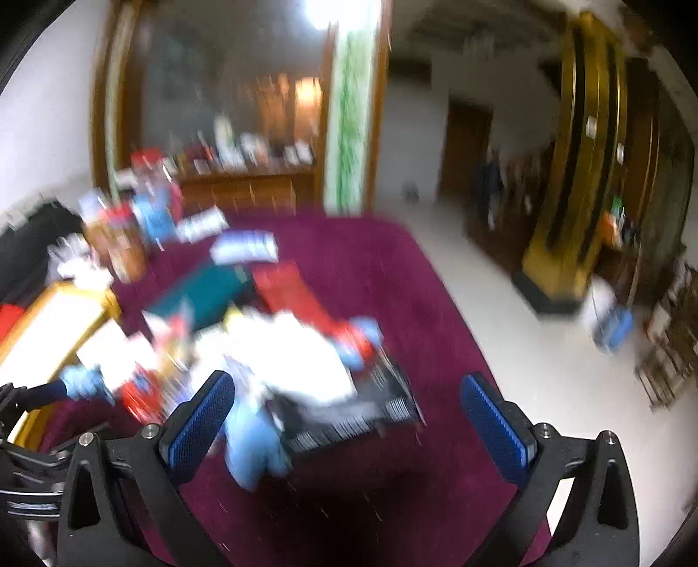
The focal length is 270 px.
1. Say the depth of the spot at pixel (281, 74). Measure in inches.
40.1 in
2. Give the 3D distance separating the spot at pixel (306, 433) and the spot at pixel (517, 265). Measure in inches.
102.2 in
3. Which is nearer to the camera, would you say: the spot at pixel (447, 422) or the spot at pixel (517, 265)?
the spot at pixel (447, 422)
